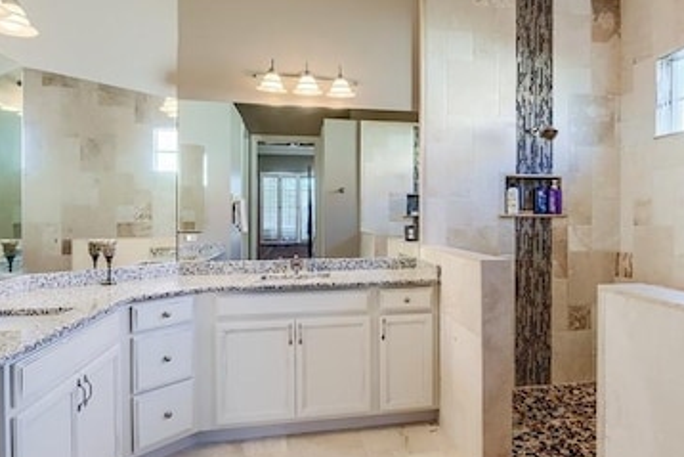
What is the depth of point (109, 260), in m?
2.590
